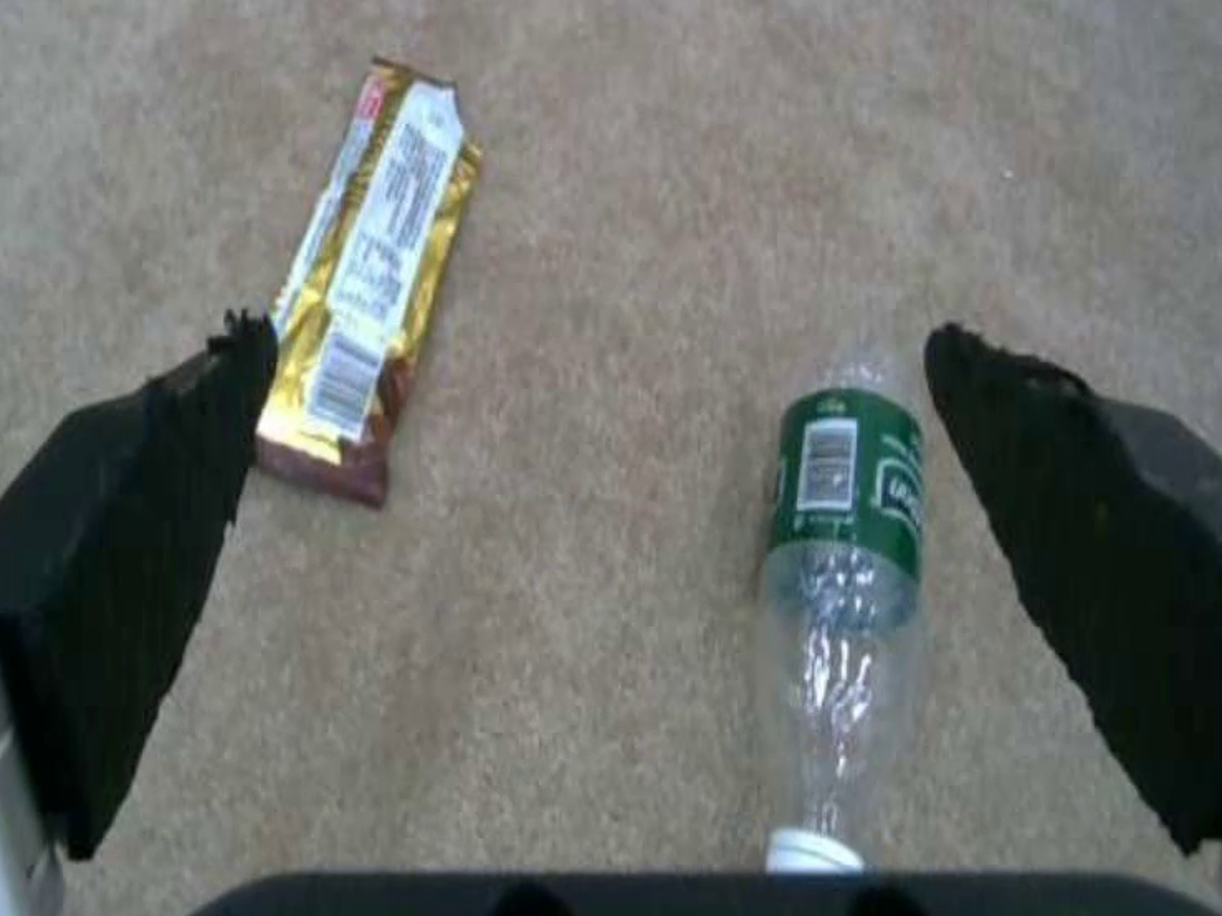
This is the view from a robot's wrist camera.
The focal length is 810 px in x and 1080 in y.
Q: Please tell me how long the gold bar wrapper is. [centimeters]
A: 19.2 cm
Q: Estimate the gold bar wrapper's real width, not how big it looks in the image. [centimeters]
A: 6.7 cm
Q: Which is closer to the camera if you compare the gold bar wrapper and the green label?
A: The green label
